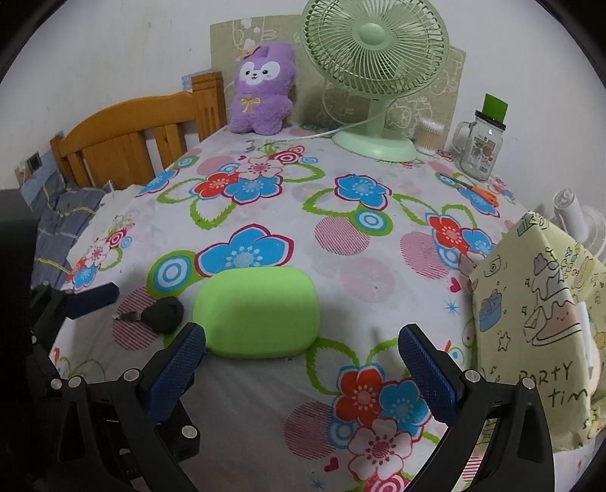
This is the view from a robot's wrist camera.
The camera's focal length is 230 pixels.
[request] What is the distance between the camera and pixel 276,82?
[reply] 35.7 cm.
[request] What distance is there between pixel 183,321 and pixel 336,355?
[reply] 11.3 cm.
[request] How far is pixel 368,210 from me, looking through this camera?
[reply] 25.3 cm.
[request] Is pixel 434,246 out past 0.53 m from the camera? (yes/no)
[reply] No.
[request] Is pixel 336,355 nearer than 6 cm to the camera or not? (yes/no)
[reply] No.
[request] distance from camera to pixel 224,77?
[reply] 41.6 cm.
